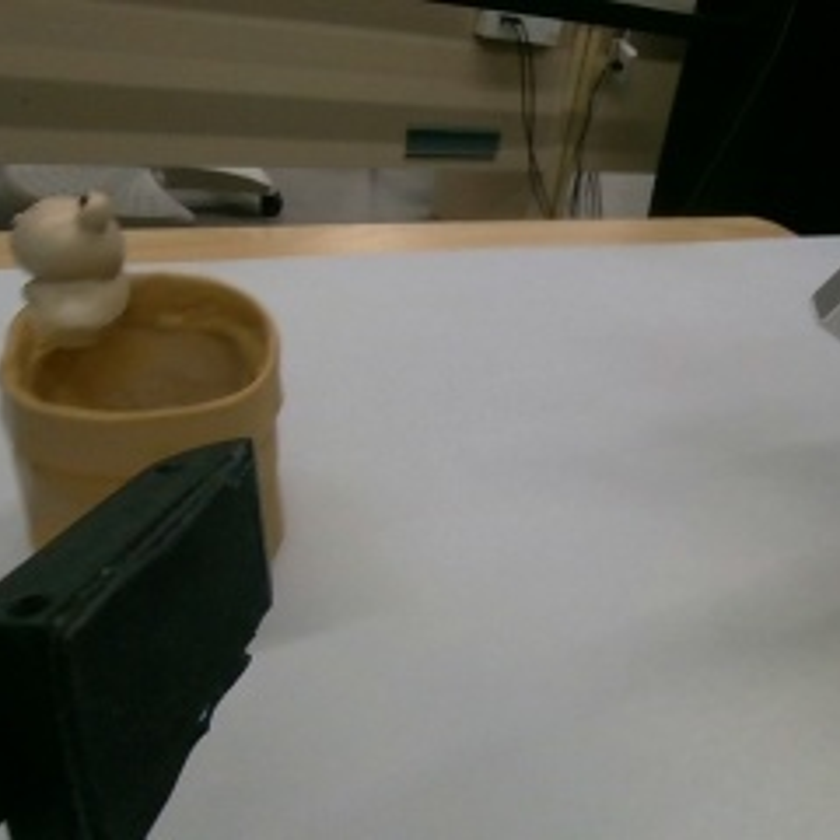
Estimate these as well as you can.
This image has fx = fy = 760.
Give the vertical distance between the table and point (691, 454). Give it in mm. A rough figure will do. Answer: 0 millimetres
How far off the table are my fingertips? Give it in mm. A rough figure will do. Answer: 121 millimetres
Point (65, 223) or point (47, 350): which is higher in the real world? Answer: point (65, 223)
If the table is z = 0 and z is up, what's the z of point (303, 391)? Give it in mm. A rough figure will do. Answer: 0 millimetres
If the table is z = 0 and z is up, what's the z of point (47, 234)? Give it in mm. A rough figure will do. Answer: 98 millimetres
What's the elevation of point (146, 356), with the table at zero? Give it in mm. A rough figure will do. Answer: 57 millimetres
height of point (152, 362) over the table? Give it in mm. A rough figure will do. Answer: 55 millimetres
